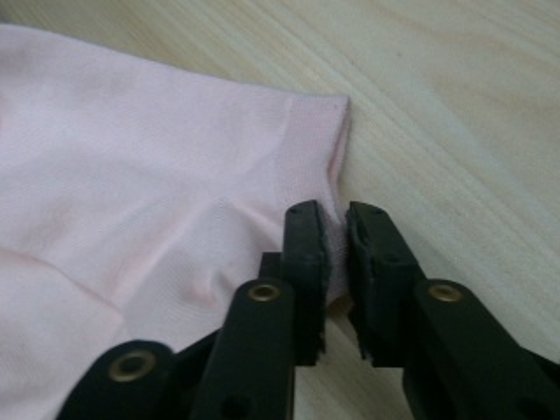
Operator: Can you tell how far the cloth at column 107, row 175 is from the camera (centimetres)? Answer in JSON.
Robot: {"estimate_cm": 11.7}
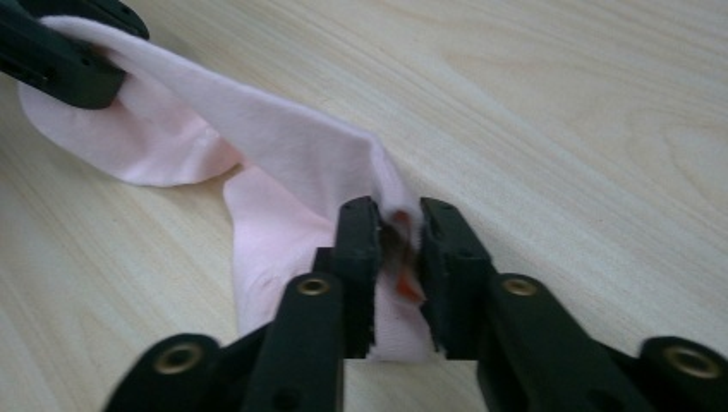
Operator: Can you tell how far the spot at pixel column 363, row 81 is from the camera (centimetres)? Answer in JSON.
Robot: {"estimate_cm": 16.4}
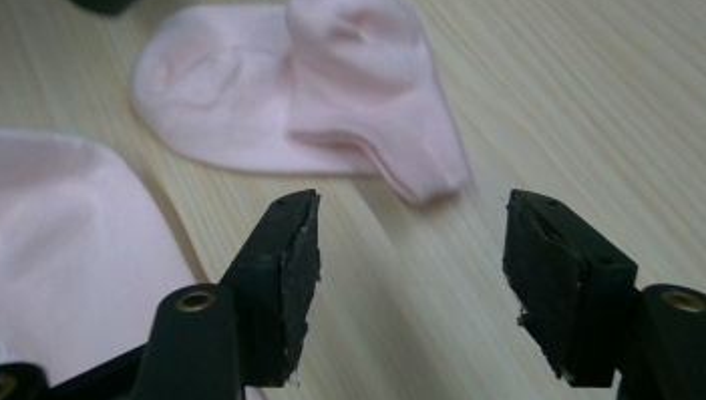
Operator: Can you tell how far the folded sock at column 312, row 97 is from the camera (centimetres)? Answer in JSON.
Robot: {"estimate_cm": 17.8}
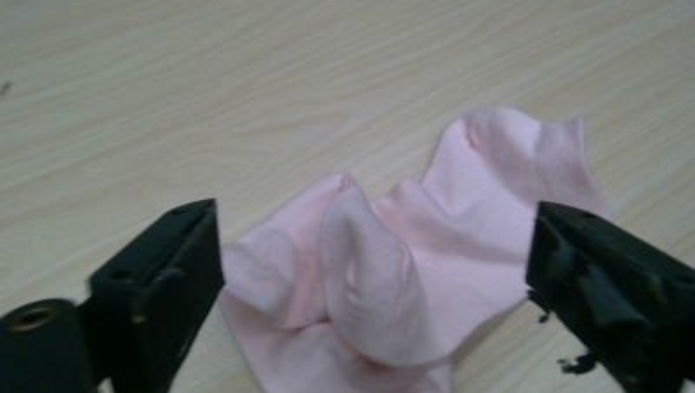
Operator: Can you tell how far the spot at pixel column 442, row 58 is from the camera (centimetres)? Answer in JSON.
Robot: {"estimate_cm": 26.1}
